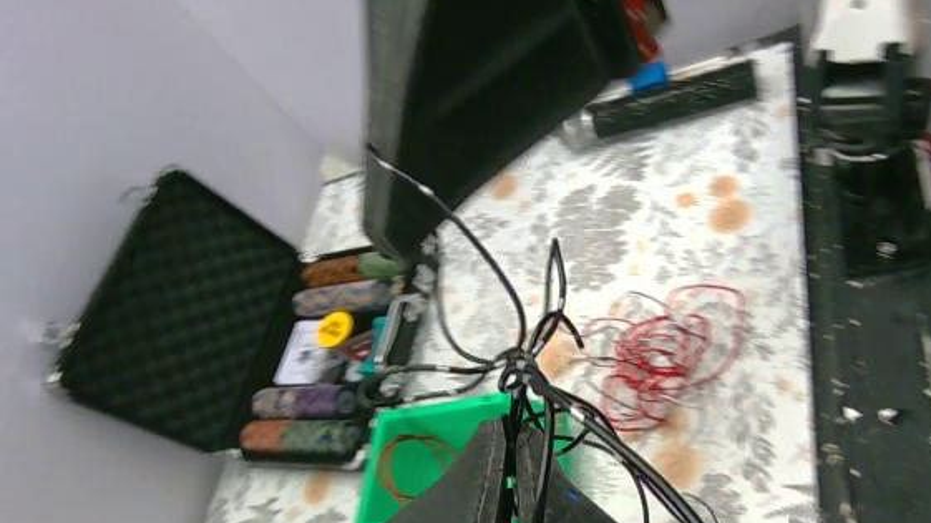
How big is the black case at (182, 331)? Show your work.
True size ≈ 29.6 cm
Opposite edges: (136, 424), (242, 212)
Apparent size = √((242 - 136)² + (424 - 212)²) = 237 px
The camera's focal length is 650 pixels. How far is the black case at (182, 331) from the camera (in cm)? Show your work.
Depth = focal length × true size / apparent size = 650 × 29.6 / 237 = 81.2 cm
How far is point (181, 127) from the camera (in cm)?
84.7
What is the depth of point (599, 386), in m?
0.621
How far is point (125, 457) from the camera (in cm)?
73.5
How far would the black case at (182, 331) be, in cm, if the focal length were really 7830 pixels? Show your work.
Depth = focal length × true size / apparent size = 7830 × 29.6 / 237 = 977.9 cm
